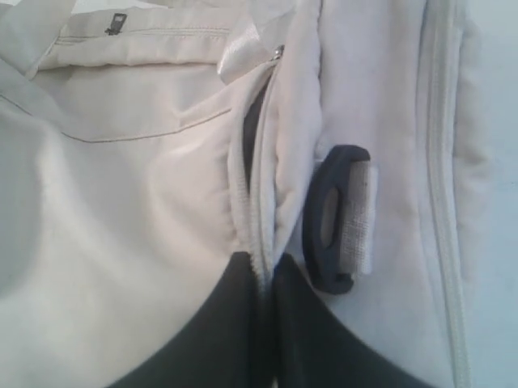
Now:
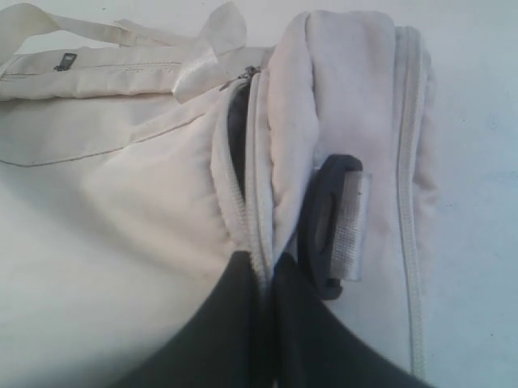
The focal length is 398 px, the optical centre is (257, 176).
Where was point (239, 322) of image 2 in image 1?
on the gripper
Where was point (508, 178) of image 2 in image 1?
out of view
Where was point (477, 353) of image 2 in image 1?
out of view
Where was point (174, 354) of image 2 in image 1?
on the gripper
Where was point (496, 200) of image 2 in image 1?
out of view
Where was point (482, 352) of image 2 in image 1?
out of view
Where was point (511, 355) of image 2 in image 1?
out of view
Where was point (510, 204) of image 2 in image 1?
out of view
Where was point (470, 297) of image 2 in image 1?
out of view
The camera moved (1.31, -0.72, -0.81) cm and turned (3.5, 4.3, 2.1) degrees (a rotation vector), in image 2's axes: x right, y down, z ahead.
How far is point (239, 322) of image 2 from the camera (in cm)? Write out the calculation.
Same point in image 1: it moves with the camera, so can't triangulate
Estimated depth ≈ 8.0 cm
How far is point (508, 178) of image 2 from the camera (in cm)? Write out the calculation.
Same point in image 1: out of view, so can't triangulate
Estimated depth ≈ 33.8 cm
